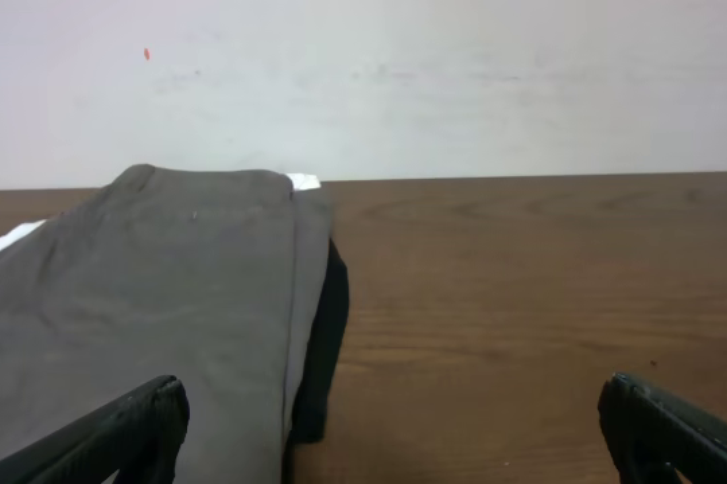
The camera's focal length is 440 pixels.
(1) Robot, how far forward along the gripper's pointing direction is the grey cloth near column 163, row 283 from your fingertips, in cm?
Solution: Around 22.6 centimetres.
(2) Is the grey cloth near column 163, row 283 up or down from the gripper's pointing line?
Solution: Down.
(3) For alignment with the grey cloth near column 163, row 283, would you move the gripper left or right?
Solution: Left.
